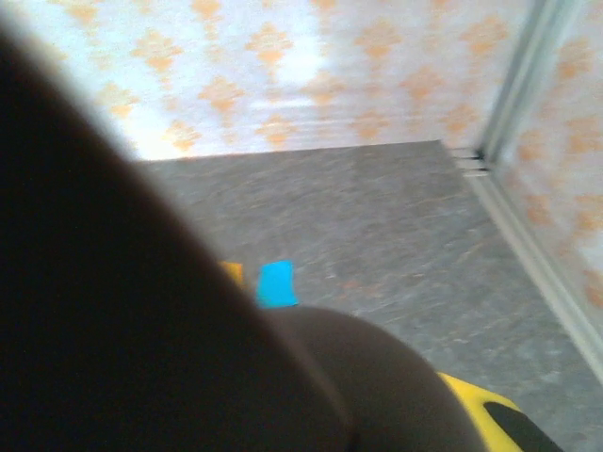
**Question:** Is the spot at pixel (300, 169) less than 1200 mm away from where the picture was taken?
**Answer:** Yep

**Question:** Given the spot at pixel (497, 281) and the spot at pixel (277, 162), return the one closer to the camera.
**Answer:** spot at pixel (497, 281)

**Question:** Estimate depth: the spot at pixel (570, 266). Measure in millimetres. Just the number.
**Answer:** 461

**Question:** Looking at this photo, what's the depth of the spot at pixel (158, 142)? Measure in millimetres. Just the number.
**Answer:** 553

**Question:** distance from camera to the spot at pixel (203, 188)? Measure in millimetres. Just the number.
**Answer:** 522

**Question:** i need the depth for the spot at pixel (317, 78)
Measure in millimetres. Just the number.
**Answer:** 509

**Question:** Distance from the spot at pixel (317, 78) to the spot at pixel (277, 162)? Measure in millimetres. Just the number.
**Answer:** 133

